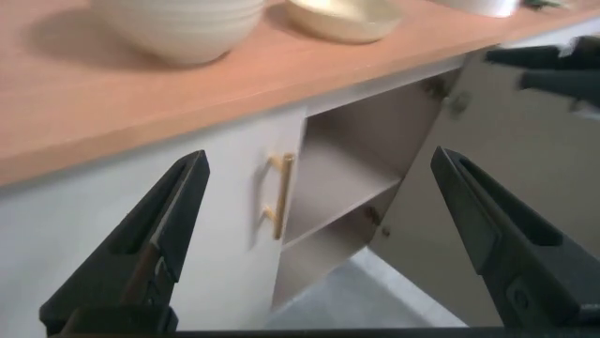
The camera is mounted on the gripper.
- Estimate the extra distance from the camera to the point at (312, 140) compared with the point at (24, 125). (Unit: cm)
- 66.3cm
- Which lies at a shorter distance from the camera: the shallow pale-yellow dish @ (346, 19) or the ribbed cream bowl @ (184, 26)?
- The ribbed cream bowl
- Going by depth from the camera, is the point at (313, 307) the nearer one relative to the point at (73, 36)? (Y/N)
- N
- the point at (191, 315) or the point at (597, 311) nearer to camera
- The point at (597, 311)
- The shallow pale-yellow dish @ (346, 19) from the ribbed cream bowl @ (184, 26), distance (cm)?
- 17.6cm
